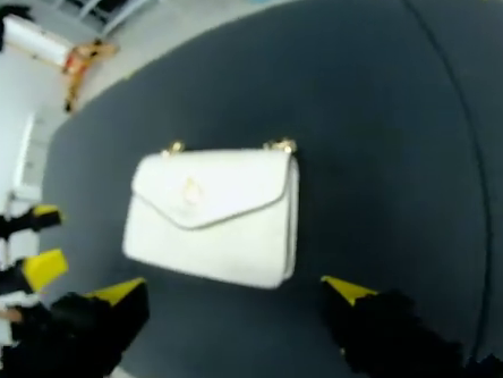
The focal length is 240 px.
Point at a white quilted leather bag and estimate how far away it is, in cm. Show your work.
Location: (212, 213)
Edge pixels: (208, 277), (213, 151)
Size in pixels = sqrt((213 - 208)^2 + (277 - 151)^2) = 126 px
True size: about 13.2 cm
Depth = focal length * true size / size in pixels = 240 * 13.2 / 126 = 25.1 cm
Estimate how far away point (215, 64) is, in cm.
36.7
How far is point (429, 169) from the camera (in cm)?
19.1
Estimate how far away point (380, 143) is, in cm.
22.4
